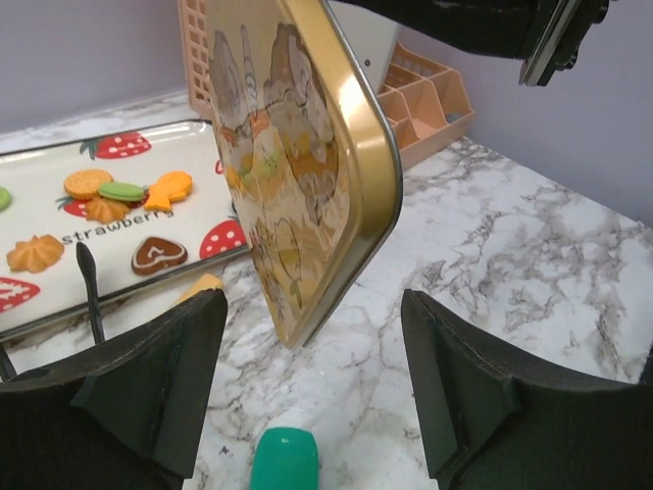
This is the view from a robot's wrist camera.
### How far does the small teal block sit to either side of the jaws?
2.1 cm to the left

### Estimate the distance from the fingertips to the gold rectangular tin lid.
4.7 cm

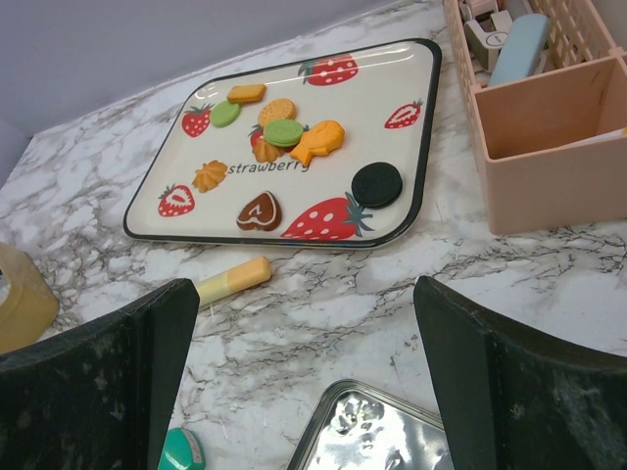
### How far does the silver tin lid sit to either side of the jaws?
5.0 cm to the right

### Estimate the distance from the fingertips to the brown heart.
24.7 cm

